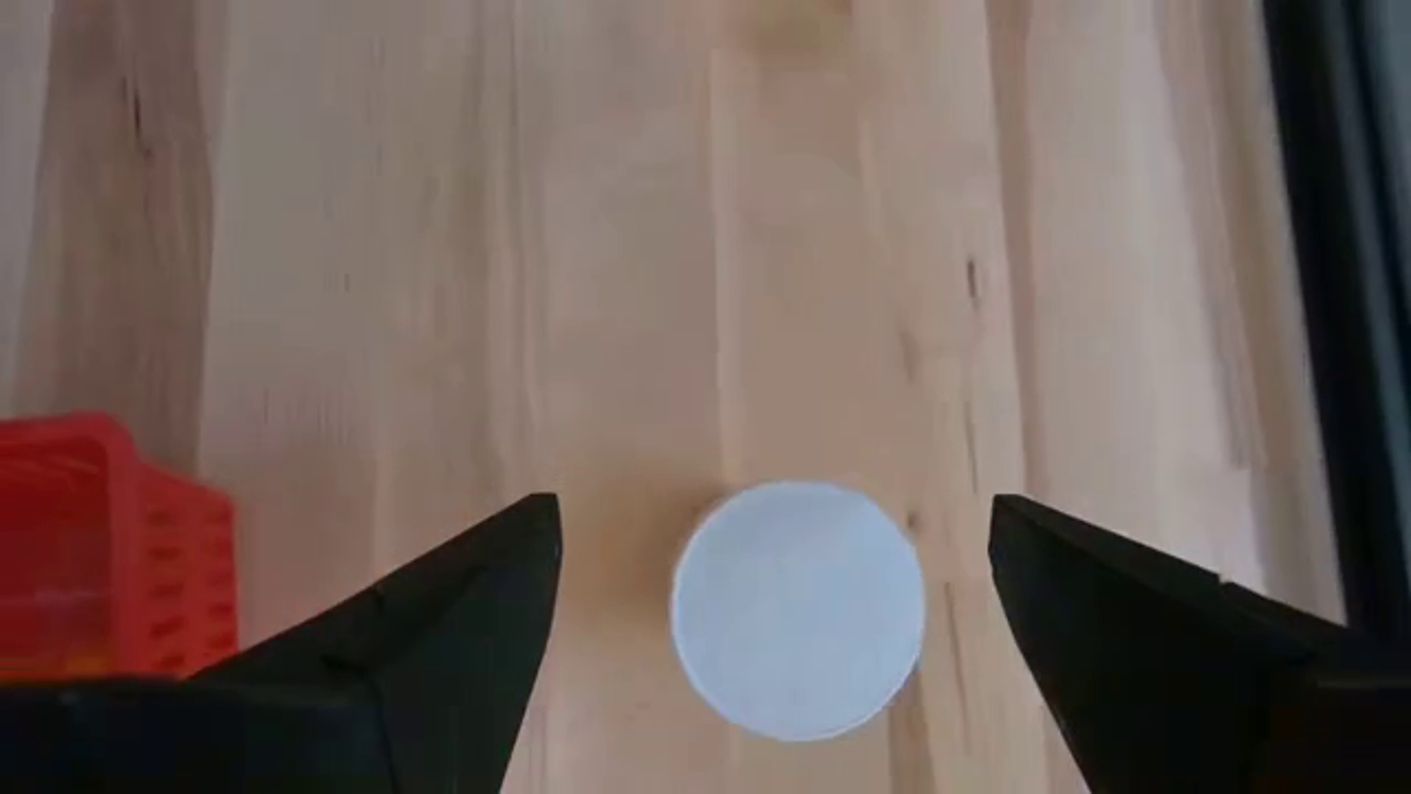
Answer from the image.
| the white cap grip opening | 2 inches |
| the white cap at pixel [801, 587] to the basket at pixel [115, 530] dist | 5 inches |
